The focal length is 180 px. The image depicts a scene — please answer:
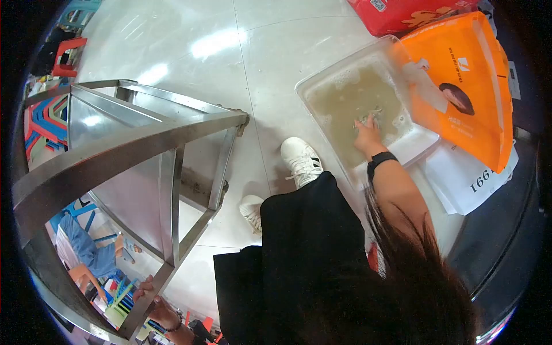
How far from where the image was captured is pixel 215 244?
687mm

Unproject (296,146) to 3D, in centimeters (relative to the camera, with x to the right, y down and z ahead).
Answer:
(3.8, -7.3, 48.3)

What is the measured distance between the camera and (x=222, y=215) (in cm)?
65.6

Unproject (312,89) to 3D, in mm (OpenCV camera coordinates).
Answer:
(79, -222, 434)

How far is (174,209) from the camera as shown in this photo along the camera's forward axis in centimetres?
21.3

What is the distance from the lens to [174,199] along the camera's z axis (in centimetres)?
20.9

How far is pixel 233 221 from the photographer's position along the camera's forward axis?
651 mm

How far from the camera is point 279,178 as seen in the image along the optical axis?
22.87 inches

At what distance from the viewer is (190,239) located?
1.135 feet

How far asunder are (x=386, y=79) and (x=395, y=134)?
170mm

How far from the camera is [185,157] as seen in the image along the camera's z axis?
491 millimetres

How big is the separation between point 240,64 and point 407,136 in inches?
21.83

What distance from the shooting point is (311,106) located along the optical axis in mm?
449

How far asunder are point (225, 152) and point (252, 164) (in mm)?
175

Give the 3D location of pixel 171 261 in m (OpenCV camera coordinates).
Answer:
(-0.216, 0.172, 0.260)

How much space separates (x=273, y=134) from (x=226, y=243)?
49.6 centimetres
